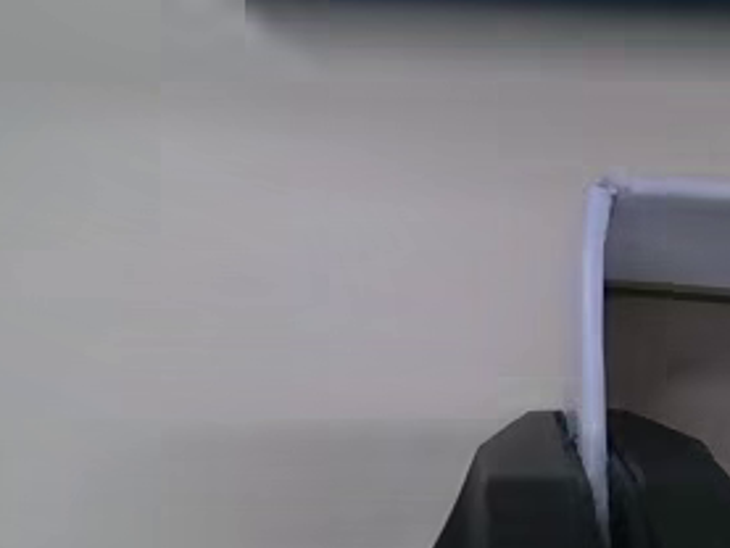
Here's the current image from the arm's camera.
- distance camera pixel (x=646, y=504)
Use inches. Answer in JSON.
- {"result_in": 2.8}
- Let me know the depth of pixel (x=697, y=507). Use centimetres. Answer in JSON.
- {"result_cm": 7.0}
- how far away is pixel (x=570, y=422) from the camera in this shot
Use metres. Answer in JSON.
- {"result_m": 0.088}
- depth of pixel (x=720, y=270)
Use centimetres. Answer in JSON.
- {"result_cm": 11.0}
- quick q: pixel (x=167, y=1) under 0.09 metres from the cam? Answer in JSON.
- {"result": false}
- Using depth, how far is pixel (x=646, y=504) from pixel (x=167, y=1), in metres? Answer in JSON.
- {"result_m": 0.137}
